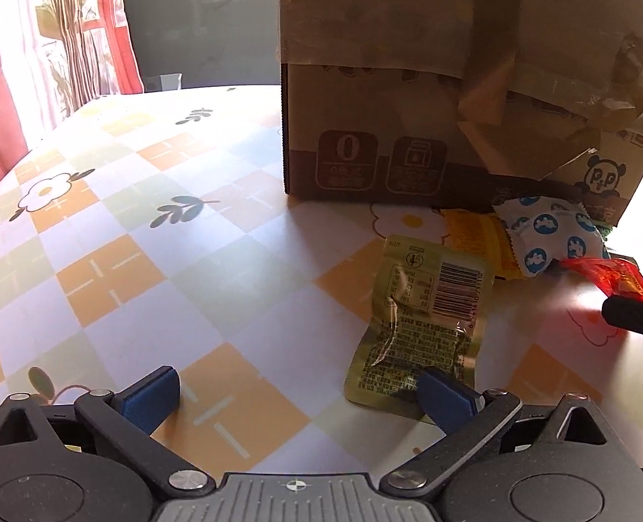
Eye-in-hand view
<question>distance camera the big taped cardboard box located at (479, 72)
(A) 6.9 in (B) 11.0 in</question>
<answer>A</answer>
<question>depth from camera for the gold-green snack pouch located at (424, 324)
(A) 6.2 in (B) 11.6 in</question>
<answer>A</answer>
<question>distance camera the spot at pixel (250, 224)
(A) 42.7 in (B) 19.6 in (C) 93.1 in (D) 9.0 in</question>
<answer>D</answer>
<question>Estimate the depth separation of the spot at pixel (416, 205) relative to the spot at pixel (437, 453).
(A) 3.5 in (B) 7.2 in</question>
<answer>B</answer>
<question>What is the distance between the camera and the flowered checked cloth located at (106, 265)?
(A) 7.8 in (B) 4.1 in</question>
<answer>A</answer>
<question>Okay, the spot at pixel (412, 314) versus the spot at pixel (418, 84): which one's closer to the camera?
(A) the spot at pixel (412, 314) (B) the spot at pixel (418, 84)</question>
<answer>A</answer>
